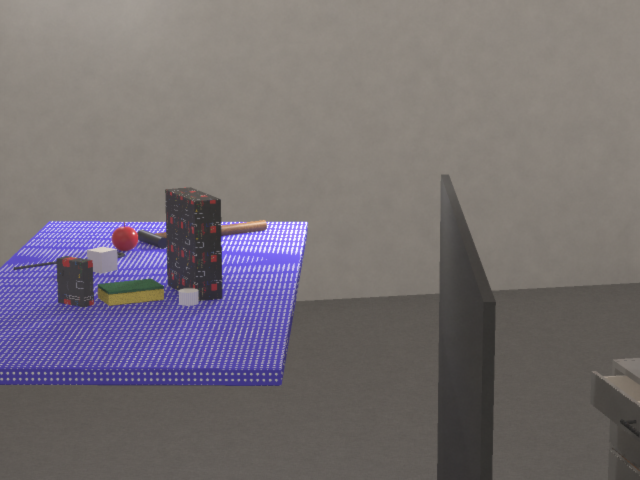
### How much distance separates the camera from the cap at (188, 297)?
It's about 9.6 ft away.

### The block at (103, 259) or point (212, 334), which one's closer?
Point (212, 334) is nearer.

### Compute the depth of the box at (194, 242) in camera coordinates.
Somewhere near 9.6 ft.

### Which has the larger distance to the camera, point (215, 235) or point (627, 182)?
Point (627, 182) is deeper.

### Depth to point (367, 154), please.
Roughly 21.7 ft from the viewpoint.

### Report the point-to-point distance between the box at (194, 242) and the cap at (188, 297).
Roughly 0.4 ft in a straight line.

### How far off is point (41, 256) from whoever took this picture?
Its depth is about 11.0 ft.

